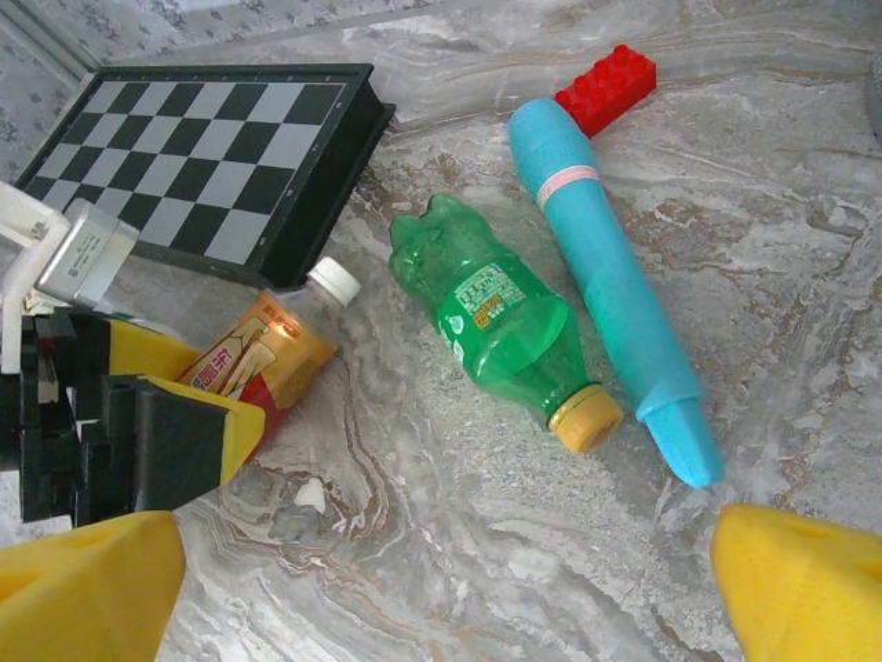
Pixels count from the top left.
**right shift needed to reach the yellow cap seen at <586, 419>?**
yes

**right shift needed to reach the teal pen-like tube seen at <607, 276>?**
yes

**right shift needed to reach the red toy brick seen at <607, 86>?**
yes

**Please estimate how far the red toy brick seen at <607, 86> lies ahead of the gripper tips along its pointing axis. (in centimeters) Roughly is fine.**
30 centimeters more.

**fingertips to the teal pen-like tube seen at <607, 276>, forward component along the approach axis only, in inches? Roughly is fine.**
Close to 7 inches.

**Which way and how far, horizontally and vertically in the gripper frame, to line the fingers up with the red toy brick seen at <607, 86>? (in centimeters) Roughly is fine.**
It's 10 centimeters to the right and 7 centimeters up in the gripper's frame.

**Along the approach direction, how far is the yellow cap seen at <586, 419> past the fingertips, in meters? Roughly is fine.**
0.12 meters or so.

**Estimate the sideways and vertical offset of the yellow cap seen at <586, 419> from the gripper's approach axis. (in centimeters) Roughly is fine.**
To line the gripper up with the yellow cap seen at <586, 419> in its own frame, it should move 6 centimeters to the right and 6 centimeters down.

